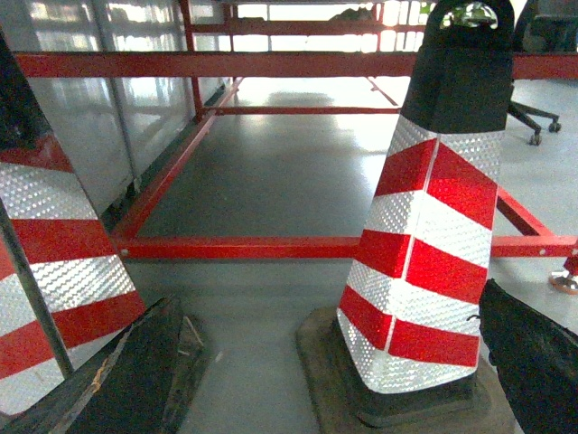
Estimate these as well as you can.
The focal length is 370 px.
the depth at the point at 183,148? Roughly is fine. 139 cm
Compute the depth of the point at 90,273 in camera coordinates. Roughly is fine. 50 cm
Estimate the camera's range to the point at 126,193. Roughly is fine. 122 cm
depth from camera for the point at 107,80
Roughly is fine. 106 cm
i need the depth for the point at 110,98
Roughly is fine. 108 cm
